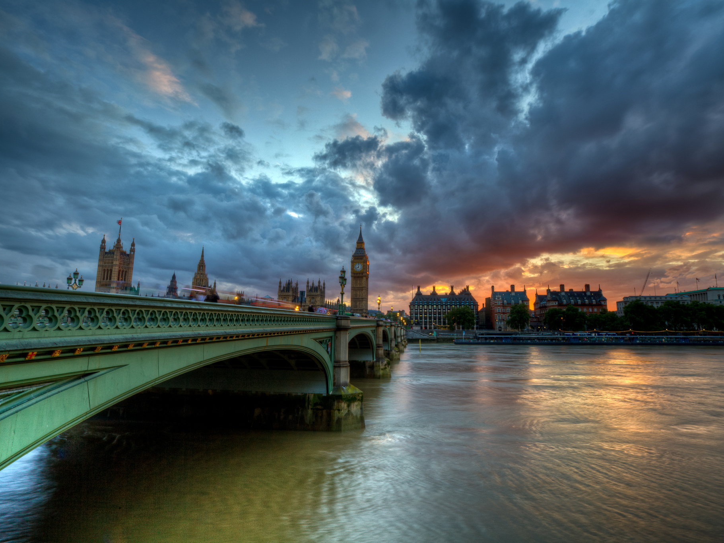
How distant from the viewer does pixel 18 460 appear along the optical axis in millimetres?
16276

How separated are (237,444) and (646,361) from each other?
64.3 meters

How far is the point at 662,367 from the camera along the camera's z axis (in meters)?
49.6

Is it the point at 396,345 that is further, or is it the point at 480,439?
the point at 396,345

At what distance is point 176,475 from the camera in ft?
44.8

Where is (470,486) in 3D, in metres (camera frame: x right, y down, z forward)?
(3.55, 7.05, 12.39)

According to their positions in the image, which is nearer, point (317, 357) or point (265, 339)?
point (265, 339)

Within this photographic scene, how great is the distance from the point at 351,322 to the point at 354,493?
59.6 feet

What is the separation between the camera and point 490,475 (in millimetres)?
13271

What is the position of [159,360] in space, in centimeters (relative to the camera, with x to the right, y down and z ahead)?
(-408, 181, 796)

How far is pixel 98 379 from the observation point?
6.48 metres

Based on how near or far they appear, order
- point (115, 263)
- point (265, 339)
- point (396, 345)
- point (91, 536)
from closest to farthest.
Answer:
1. point (91, 536)
2. point (265, 339)
3. point (115, 263)
4. point (396, 345)

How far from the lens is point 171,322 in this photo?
26.9 feet

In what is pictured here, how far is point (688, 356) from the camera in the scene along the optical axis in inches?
2520

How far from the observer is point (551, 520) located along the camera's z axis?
33.3 ft

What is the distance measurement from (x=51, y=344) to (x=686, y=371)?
59.7 metres

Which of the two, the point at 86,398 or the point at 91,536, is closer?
the point at 86,398

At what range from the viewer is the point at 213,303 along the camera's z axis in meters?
9.78

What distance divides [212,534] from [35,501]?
21.5 ft

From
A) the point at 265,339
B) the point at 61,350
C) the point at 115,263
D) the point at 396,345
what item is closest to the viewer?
the point at 61,350

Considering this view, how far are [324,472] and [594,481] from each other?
365 inches

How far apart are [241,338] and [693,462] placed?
1771 cm

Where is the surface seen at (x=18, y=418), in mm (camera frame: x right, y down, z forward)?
(-4426, 1911, 5167)
